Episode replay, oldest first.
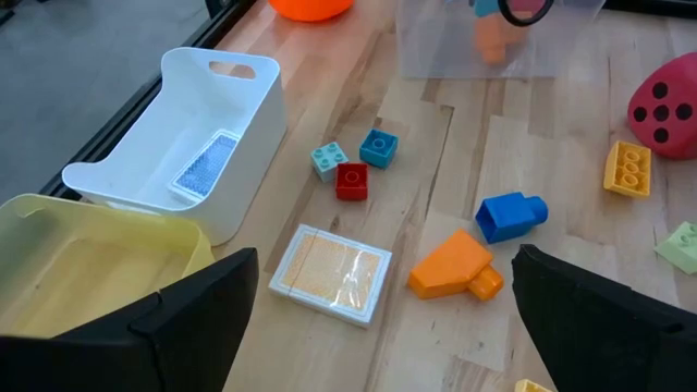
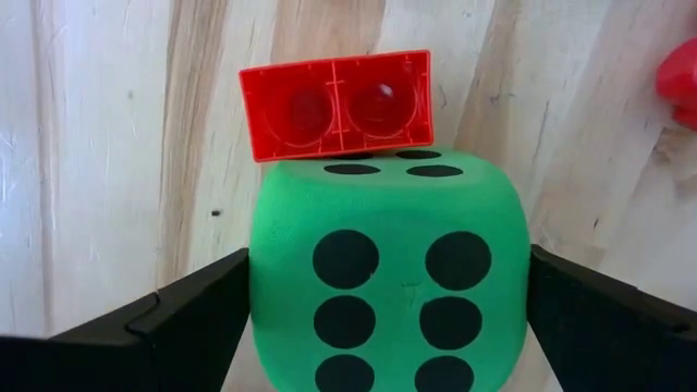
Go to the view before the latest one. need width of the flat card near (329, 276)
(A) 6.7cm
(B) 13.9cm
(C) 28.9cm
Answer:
A
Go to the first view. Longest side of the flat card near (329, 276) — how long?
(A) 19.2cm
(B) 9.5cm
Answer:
B
